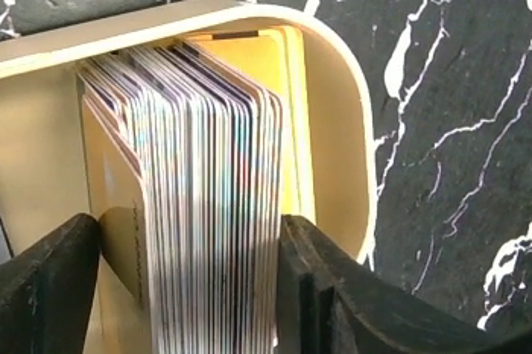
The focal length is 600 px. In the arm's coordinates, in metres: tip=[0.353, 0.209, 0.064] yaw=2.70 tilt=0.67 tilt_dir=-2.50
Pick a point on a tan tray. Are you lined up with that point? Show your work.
Tan tray: at (19, 87)
Where the gripper would land if it went straight down: (184, 224)
Error right in the image ≈ -0.034 m
Error up in the image ≈ 0.028 m
Image right, in the arm's axes = (cos(yaw), sin(yaw)) = (cos(2.70), sin(2.70)) = (-0.904, 0.427)
Image up, in the arm's axes = (-sin(yaw), cos(yaw)) = (-0.427, -0.904)
Move = error right × image right + error up × image up = -0.034 × (-0.904, 0.427) + 0.028 × (-0.427, -0.904) = (0.019, -0.040) m
Goal = tip + move = (0.353, 0.209) + (0.019, -0.040) = (0.372, 0.169) m
Distance to move = √(0.019² + (-0.040)²) = 0.044 m
Lined up (within 0.02 m)? 0.044 ≥ 0.02, so no
